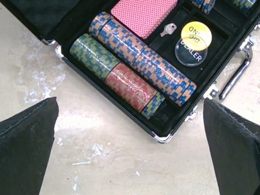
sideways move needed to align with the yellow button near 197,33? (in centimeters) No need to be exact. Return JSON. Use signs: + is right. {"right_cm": 10}
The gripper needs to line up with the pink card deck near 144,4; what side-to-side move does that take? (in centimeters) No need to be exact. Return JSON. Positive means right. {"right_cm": 1}
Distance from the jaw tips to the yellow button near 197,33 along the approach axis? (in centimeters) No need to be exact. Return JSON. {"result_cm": 23}
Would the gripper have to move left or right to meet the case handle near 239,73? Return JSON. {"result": "right"}
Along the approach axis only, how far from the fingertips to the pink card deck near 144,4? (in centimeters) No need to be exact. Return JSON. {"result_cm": 25}
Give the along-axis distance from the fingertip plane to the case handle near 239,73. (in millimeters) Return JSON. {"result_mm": 172}
